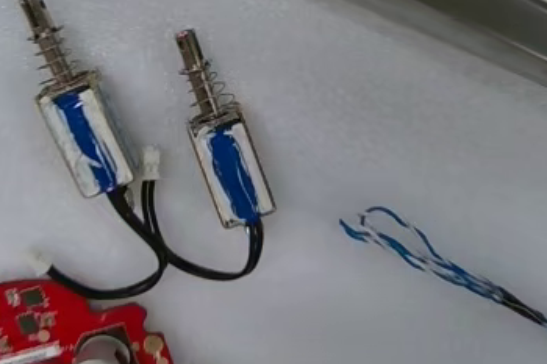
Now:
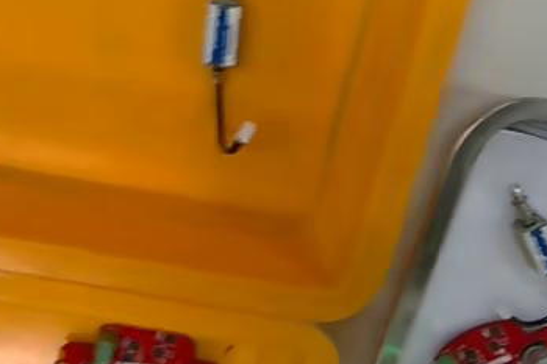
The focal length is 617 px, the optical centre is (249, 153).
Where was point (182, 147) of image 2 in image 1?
out of view
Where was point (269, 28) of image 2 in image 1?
out of view
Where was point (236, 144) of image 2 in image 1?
out of view
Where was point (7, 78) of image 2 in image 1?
out of view
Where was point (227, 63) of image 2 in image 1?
out of view
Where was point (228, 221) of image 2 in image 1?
out of view
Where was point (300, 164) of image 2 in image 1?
out of view
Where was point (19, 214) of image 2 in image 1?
out of view
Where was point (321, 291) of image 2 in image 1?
out of view
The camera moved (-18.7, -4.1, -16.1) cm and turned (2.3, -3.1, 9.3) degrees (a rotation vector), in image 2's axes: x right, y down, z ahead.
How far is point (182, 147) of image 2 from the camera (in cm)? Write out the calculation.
Same point in image 1: out of view, so can't triangulate
Estimated depth ≈ 30.7 cm
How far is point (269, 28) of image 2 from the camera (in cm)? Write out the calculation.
Same point in image 1: out of view, so can't triangulate
Estimated depth ≈ 29.2 cm
